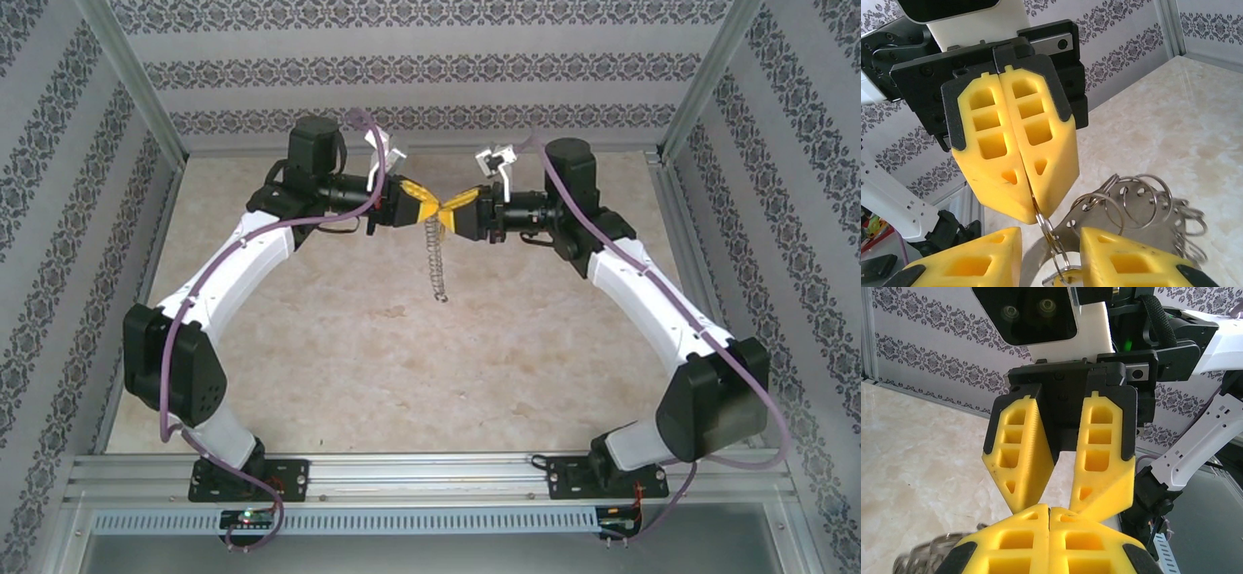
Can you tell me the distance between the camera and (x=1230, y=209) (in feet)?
1.20

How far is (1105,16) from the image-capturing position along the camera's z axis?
68.6cm

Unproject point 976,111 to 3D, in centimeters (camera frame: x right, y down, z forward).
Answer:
(-3.2, -1.4, 10.4)

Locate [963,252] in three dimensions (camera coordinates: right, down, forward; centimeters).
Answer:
(-2.6, 3.2, 7.1)

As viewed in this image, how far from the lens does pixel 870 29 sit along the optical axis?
56.8cm

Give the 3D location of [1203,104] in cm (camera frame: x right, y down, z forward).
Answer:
(33.5, -8.6, 54.5)

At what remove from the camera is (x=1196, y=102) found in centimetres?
56.0

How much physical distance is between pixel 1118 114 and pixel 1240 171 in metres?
0.33

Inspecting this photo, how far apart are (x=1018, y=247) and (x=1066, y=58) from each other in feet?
0.37

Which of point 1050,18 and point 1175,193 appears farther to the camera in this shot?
point 1050,18

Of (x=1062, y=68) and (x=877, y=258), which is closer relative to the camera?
(x=1062, y=68)

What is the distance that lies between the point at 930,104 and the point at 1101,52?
678mm

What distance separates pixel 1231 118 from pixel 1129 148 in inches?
7.92

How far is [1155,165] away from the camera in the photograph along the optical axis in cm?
49.2

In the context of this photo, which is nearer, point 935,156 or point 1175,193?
point 1175,193

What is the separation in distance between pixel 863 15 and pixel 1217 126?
80.1cm

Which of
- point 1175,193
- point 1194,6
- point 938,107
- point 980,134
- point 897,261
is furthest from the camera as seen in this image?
point 897,261

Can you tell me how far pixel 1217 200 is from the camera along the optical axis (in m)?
0.39

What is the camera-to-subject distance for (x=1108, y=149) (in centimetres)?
59.4

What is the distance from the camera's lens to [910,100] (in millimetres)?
132

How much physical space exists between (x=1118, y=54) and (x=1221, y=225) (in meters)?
0.55

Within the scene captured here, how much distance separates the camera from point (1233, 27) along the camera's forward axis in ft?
1.83

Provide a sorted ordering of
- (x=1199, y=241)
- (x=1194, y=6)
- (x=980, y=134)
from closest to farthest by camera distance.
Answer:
(x=980, y=134) → (x=1199, y=241) → (x=1194, y=6)
